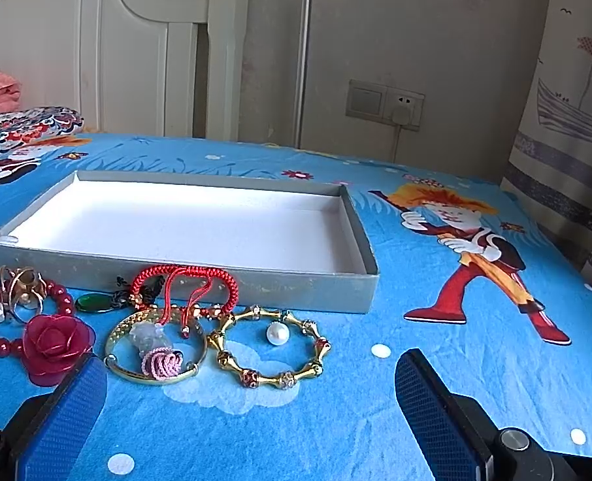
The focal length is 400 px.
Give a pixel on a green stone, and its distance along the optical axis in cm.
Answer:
[93,304], 24.5 cm

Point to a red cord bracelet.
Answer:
(185, 287)

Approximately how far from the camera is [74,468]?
144 mm

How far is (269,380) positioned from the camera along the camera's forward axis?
0.211m

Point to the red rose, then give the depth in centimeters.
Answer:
(54, 343), 18.7 centimeters

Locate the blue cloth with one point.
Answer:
(315, 459)

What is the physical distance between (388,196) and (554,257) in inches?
8.94

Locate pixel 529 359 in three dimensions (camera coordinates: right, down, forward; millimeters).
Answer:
(174, 84, 252)

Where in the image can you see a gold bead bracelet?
(270, 349)

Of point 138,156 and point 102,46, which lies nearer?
point 138,156

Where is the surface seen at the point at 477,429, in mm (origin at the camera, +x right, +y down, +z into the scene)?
(40, 40, 74)

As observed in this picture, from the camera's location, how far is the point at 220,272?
252mm

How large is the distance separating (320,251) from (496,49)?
0.741m

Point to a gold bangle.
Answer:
[154,351]

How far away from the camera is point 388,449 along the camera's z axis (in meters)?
0.183

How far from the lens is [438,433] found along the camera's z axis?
0.083 m

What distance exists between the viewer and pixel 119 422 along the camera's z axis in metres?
0.175

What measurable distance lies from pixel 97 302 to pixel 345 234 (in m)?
0.221

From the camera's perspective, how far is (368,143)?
93.4 centimetres

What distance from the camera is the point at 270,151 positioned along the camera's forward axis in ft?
2.014

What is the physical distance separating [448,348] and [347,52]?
0.788m

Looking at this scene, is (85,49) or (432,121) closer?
(432,121)

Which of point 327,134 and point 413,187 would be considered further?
point 327,134
